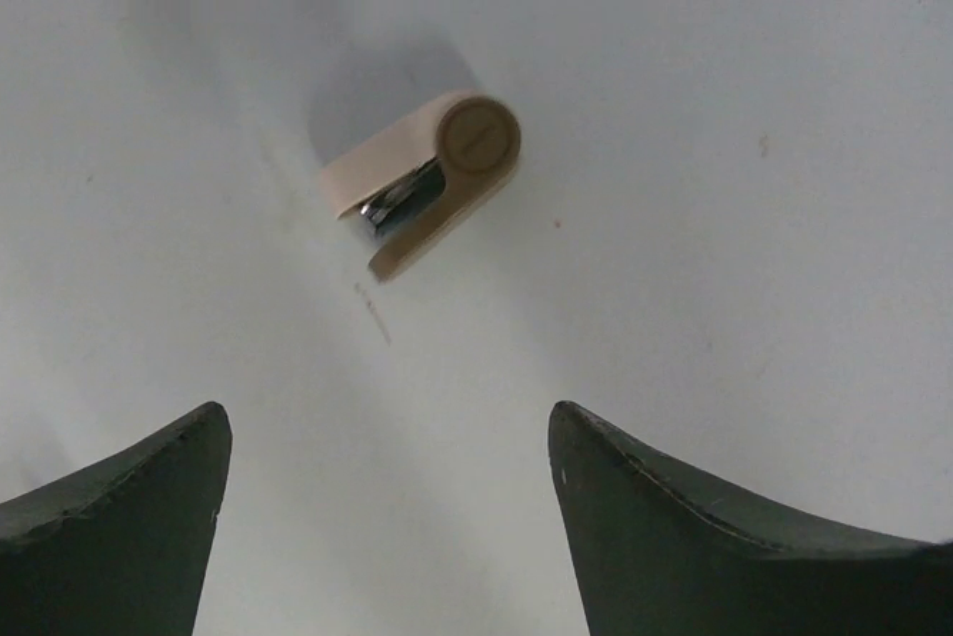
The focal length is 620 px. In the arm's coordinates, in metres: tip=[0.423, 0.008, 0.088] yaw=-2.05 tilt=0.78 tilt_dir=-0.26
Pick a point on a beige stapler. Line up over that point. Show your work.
Beige stapler: pixel (432, 165)
Going straight down, the gripper lands at: (435, 364)
Gap right in the picture ≈ 0.002 m
Gap up in the picture ≈ 0.068 m
Picture right, in the arm's axes = (cos(yaw), sin(yaw)) = (cos(-2.05), sin(-2.05)) = (-0.461, -0.887)
Picture up, in the arm's axes = (-sin(yaw), cos(yaw)) = (0.887, -0.461)
Move = gap right × picture right + gap up × picture up = 0.002 × (-0.461, -0.887) + 0.068 × (0.887, -0.461) = (0.059, -0.033) m
Goal = tip + move = (0.423, 0.008) + (0.059, -0.033) = (0.482, -0.025) m
Length of the move = √(0.059² + (-0.033)²) = 0.068 m
Lined up to begin with (within 0.02 m)? 0.068 ≥ 0.02, so no
